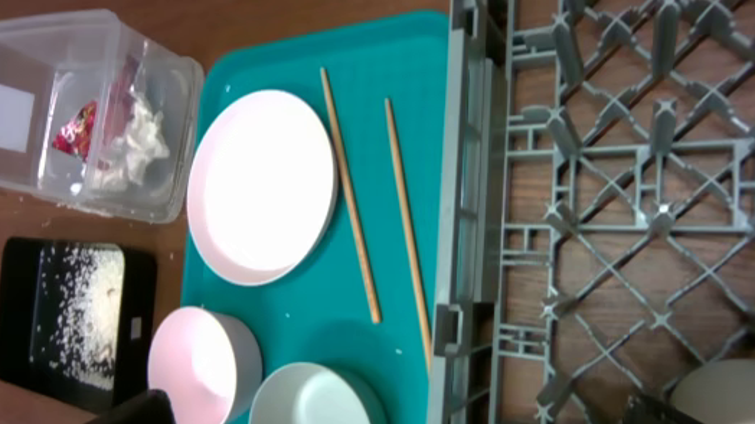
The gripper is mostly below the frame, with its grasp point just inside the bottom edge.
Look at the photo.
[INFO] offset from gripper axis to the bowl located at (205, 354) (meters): left: 0.190 / down: 0.217
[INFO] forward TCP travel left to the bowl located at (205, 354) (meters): 0.302
